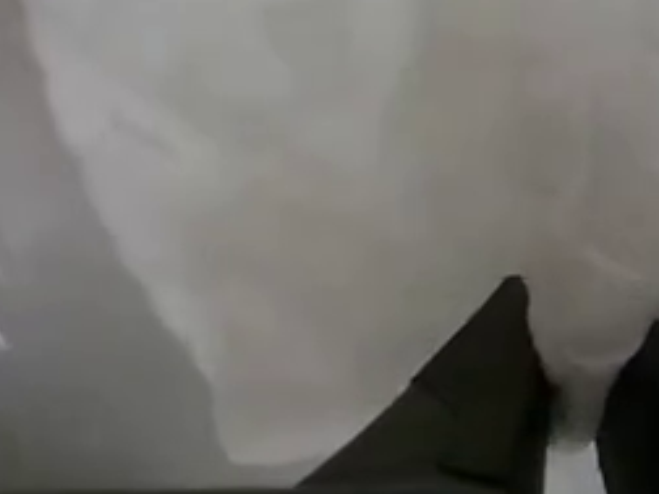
- Distance of the spot at [642, 409] from the lens? Tell me briefly.
- About 74 mm from the camera.
- Where along the depth axis is the spot at [550, 317], counting from the camera? Tell me briefly.
- Somewhere near 101 mm.
- need distance the spot at [241, 283] to the spot at [550, 317]
Tell me briefly.
- 72 mm
- what is distance of the spot at [134, 100] to the camera
Tell me briefly.
- Somewhere near 145 mm.
- how much further back is the spot at [241, 283] compared to the spot at [503, 463]
Tell me briefly.
- by 98 mm
